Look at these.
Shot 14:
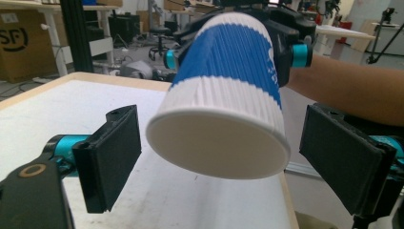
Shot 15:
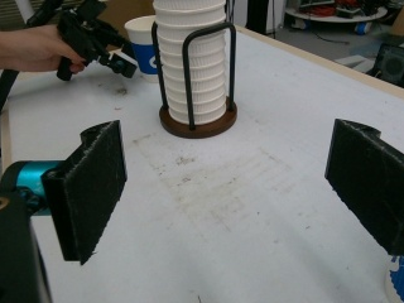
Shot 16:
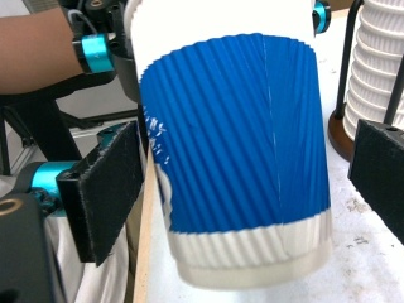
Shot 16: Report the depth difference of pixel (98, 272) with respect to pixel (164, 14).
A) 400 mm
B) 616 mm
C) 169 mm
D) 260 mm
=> C
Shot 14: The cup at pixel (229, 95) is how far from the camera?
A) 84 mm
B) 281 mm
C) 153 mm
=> A
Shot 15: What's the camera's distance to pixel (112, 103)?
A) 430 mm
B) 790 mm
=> A
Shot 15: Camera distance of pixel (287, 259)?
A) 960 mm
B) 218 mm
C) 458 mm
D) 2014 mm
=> B
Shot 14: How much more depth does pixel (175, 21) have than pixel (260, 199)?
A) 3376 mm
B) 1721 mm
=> A
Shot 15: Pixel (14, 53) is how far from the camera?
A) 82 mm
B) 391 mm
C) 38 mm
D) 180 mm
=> B
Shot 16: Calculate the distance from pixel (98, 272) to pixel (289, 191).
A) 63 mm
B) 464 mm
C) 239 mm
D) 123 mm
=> C
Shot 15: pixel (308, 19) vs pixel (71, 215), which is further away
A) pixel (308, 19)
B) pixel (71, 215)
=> A
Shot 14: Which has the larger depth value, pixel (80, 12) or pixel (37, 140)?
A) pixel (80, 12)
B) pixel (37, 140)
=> A
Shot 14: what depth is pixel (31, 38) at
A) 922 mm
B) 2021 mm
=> B
